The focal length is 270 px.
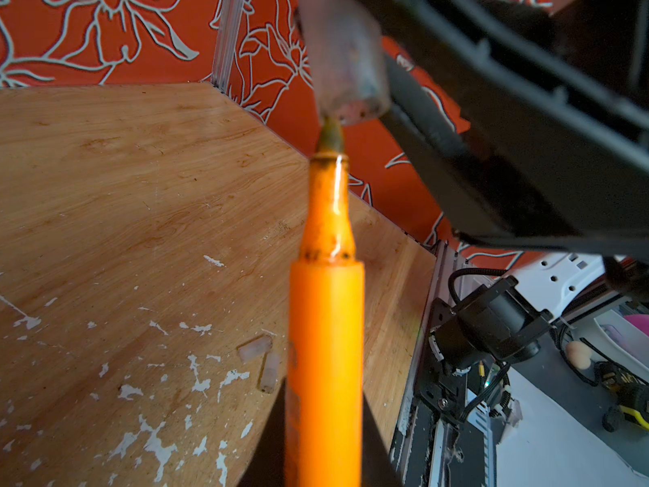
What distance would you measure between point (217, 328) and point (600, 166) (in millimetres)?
325

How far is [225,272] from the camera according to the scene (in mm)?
358

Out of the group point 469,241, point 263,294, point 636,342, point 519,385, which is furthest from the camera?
point 636,342

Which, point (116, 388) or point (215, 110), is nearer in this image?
point (116, 388)

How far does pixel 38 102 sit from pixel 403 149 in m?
0.592

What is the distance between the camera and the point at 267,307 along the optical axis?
13.89 inches

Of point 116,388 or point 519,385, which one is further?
point 519,385

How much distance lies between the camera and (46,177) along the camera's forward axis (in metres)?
0.328

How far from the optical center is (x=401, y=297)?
0.483m

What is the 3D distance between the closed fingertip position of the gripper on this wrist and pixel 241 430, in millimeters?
213

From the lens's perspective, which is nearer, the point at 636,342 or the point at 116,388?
the point at 116,388

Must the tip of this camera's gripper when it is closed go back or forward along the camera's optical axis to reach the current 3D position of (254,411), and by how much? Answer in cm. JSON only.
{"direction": "forward", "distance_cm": 17.7}

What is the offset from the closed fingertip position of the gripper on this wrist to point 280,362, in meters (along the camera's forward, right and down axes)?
(0.219, -0.046, 0.079)

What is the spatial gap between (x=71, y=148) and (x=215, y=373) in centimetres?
36.8

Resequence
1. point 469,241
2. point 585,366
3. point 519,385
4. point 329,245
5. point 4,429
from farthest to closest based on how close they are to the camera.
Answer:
point 585,366 → point 519,385 → point 4,429 → point 469,241 → point 329,245

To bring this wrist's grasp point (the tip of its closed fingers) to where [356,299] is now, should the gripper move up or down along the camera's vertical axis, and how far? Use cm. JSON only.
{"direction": "up", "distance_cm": 3.8}

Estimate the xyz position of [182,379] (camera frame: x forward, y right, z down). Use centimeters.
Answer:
(26.2, -13.7, 12.2)

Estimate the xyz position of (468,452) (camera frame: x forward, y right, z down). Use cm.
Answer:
(35.0, 17.6, 24.0)

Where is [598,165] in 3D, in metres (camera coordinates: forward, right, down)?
(0.049, 0.048, -0.013)

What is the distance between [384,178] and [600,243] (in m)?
0.649

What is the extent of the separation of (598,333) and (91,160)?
3.221ft

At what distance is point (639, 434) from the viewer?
0.526 metres

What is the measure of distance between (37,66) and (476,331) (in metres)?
0.777

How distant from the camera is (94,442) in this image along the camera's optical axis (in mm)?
210

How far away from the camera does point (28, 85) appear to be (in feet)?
1.414

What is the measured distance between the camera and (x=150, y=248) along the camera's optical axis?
1.086 ft

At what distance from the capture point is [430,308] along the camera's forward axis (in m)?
0.496
